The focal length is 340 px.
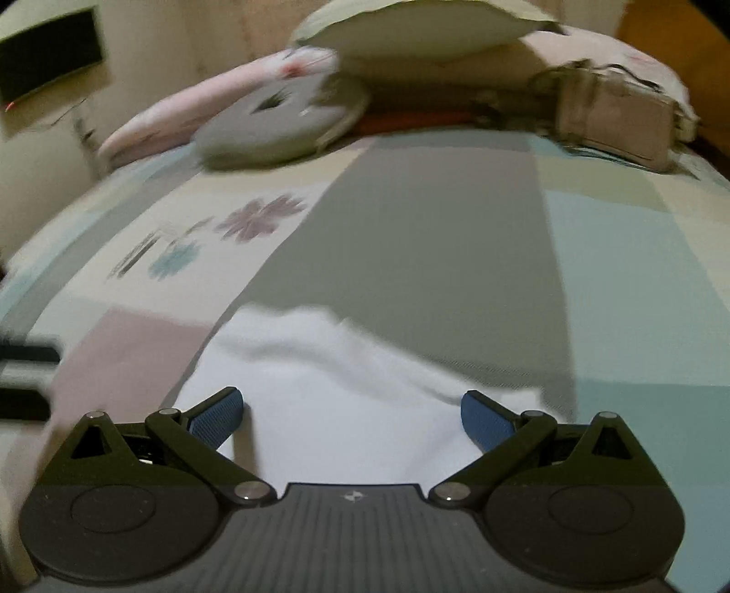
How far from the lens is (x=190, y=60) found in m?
1.725

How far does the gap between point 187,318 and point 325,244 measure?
0.133m

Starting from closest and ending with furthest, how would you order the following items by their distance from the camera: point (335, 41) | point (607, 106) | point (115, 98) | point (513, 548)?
1. point (513, 548)
2. point (607, 106)
3. point (335, 41)
4. point (115, 98)

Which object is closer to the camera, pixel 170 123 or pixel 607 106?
pixel 607 106

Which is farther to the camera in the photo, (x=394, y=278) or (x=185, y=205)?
(x=185, y=205)

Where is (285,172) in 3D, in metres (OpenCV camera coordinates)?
(-0.099, -0.204, 0.458)

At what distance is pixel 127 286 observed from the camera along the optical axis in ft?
1.060

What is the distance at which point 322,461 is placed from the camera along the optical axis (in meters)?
0.127

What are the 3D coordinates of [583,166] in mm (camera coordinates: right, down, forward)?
(299, -190, 338)

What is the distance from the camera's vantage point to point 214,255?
324 millimetres

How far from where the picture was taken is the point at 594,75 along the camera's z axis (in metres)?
0.317

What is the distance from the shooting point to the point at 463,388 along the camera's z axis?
156mm

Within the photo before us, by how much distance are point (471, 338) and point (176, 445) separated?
164mm

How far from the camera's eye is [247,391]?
160mm

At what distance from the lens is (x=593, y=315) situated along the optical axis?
0.587 ft

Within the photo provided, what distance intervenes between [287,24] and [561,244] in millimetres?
2499

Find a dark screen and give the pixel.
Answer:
(50,55)

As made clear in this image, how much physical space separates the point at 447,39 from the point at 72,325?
2.199 ft
